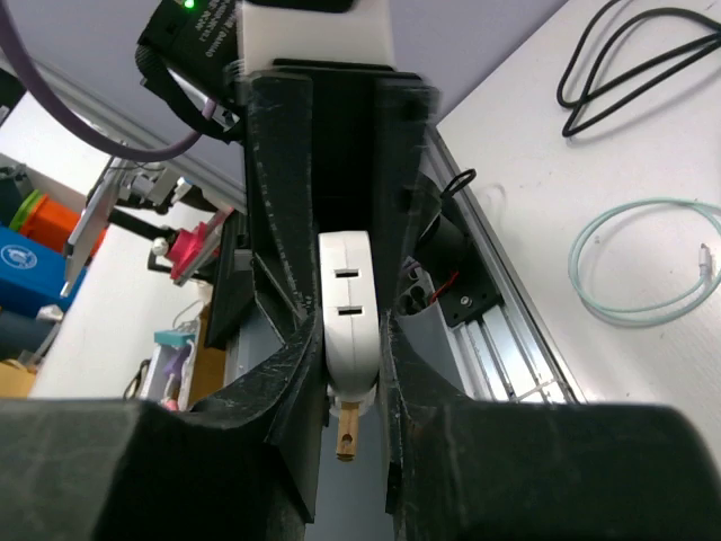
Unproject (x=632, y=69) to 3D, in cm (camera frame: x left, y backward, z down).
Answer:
(-29.7, -49.3, -22.4)

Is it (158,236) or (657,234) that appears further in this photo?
(158,236)

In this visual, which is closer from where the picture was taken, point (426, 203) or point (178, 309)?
point (426, 203)

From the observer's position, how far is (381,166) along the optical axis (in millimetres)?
168

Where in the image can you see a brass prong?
(346,434)

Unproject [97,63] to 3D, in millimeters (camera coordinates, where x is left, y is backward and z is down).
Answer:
(370, -596, -279)

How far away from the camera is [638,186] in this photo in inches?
16.60

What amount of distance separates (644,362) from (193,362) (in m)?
1.09

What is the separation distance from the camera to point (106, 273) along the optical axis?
237.7cm

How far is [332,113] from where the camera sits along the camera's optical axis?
0.552 ft

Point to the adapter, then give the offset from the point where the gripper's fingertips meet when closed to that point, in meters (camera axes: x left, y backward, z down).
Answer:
[353, 310], offset (0.000, 0.016, -0.006)

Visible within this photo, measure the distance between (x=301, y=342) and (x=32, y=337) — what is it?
2667 mm

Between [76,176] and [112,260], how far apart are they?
1.791 feet

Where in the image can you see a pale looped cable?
(576,251)

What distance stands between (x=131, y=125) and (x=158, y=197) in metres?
0.26

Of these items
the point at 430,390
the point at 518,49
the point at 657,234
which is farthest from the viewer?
the point at 518,49

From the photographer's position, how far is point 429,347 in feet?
1.70

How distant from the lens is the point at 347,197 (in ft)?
0.62

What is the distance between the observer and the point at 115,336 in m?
1.85

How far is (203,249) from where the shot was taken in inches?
52.55
